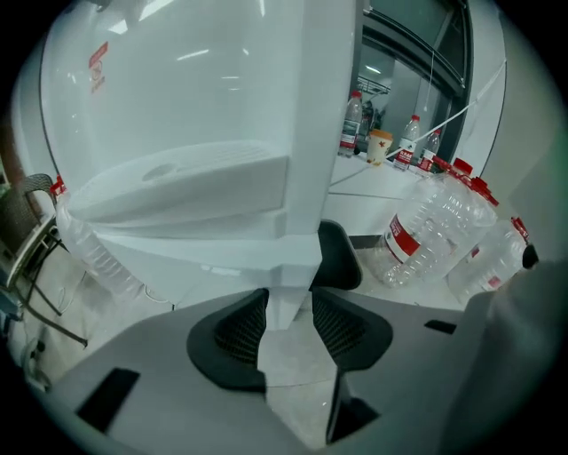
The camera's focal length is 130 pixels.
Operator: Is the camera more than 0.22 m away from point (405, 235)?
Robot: yes
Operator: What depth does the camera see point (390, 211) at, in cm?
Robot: roughly 45.2 cm
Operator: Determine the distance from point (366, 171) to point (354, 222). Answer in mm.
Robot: roughly 198 mm
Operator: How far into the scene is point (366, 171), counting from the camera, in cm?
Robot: roughly 37.0 cm
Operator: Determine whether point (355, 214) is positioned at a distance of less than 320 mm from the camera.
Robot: no
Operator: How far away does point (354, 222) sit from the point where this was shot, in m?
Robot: roughly 0.489 m
